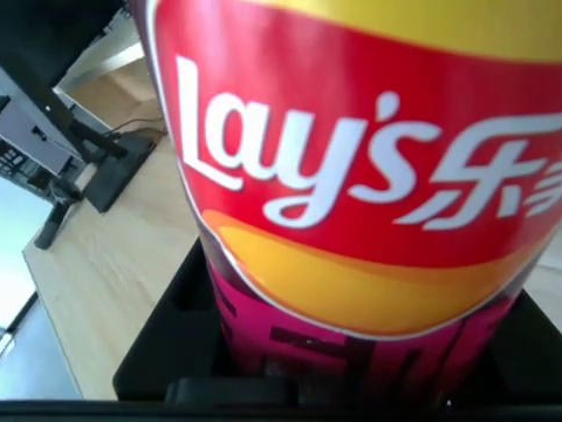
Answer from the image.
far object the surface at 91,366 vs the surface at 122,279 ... the surface at 122,279
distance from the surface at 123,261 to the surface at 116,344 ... 135 millimeters
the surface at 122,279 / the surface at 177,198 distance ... 130 millimeters
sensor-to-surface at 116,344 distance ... 438 millimeters
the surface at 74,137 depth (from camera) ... 569 millimeters
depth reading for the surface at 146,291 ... 465 millimeters
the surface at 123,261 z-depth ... 543 millimeters
